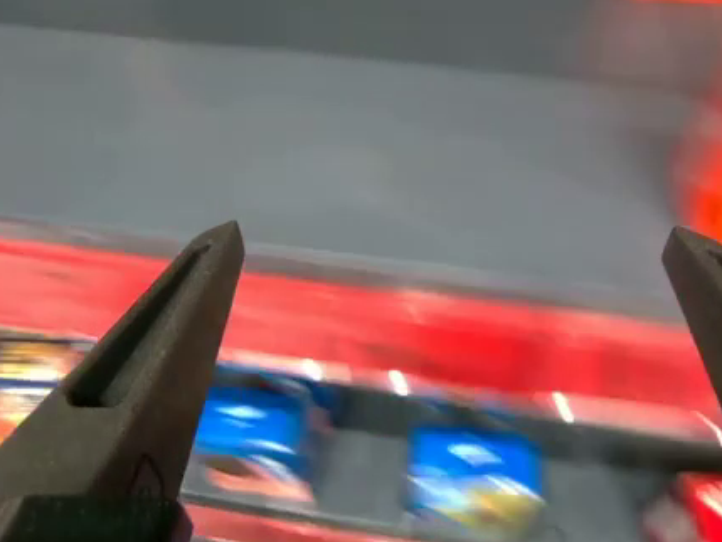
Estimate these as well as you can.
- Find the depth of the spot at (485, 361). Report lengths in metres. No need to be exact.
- That's 0.21 m.
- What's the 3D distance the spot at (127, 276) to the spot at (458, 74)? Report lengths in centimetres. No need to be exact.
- ~17 cm
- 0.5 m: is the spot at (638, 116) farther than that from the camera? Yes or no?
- no
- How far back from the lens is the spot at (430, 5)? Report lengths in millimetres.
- It's 303 mm away.
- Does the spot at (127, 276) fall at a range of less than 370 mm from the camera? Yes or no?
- yes
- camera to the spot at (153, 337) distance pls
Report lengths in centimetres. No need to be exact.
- I'd estimate 9 cm.
